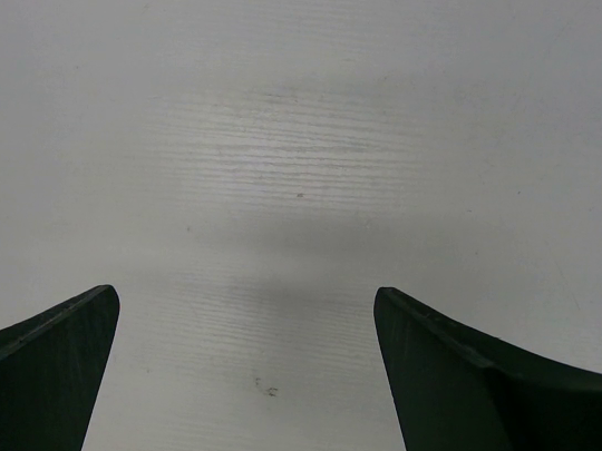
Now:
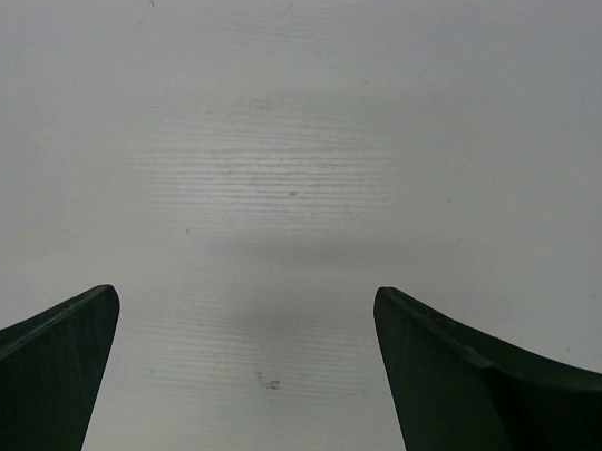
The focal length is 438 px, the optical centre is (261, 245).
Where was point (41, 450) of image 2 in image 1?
on the gripper
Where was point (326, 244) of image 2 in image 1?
[333, 250]
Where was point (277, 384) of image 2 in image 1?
[275, 391]
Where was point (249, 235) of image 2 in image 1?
[252, 237]
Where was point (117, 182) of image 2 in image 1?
[118, 175]
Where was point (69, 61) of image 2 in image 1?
[72, 47]
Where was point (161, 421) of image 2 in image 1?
[156, 420]
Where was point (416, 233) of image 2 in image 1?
[429, 242]
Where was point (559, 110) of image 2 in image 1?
[597, 115]
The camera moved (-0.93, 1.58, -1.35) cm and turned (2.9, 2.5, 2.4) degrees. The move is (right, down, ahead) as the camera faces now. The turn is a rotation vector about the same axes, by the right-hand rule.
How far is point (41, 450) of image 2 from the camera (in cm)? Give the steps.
In image 1: it moves with the camera, so can't triangulate
Estimated depth ≈ 9.9 cm
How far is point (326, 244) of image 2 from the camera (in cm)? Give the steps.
In image 1: (333, 250)
Lens distortion: small
With the camera's turn undone = (333, 250) rotated by (-2.9, -2.5, -2.4) degrees = (314, 269)
Disparity in y = 269 - 244 = 25 px
Pixels from centre = 269 - 245 = 24 px
Depth = (focal length × move down - pixels from centre × move ahead) / disparity = (438 × 1.58 - 24 × (-1.35)) / 25 = (692.04 - (-32.4)) / 25 = 724.44 / 25 = 29.0 cm
